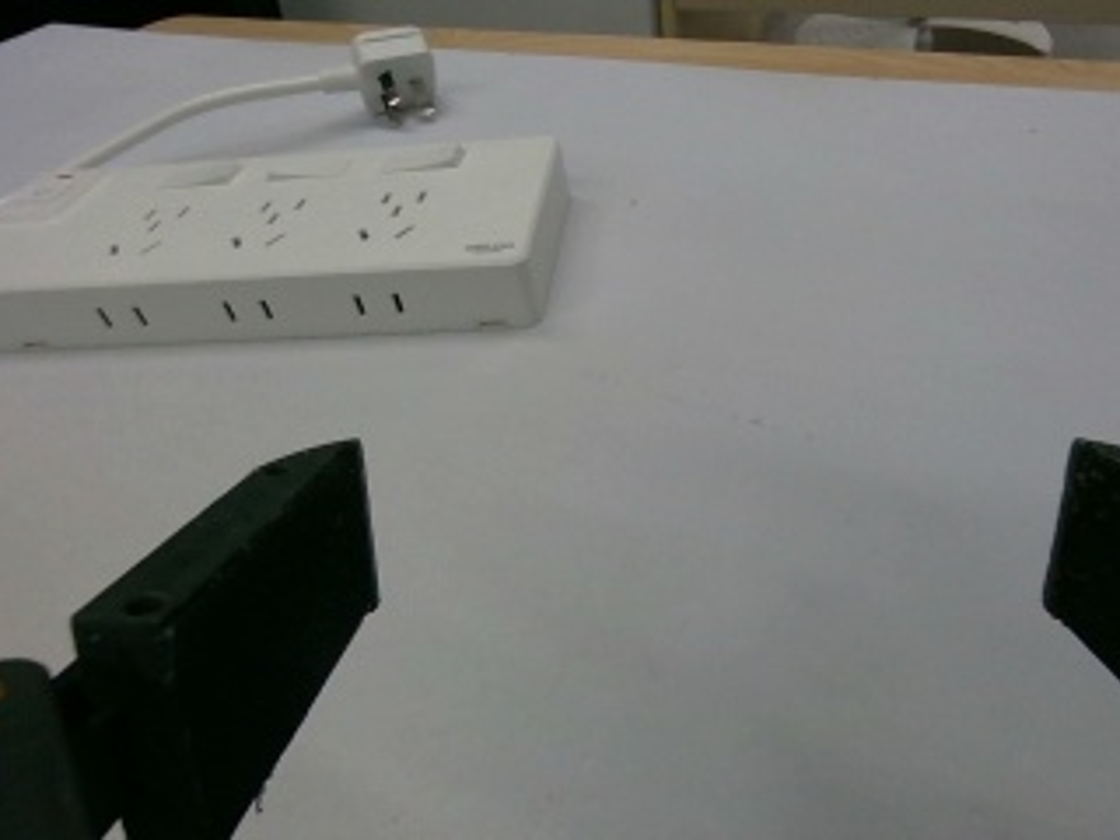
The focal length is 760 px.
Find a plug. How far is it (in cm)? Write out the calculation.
Position in the image: (390, 50)
Endpoints: (358, 83), (433, 68)
Size in the image = sqrt((433 - 358)**2 + (83 - 68)**2) = 76 px
Actual size ~ 3.6 cm
Distance from the camera = focal length * actual size / size in the image = 760 * 3.6 / 76 = 36.0 cm
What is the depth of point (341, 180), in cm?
27.3
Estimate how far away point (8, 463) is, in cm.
21.5
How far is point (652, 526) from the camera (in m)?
0.177
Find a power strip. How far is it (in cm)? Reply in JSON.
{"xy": [397, 239], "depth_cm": 23.8}
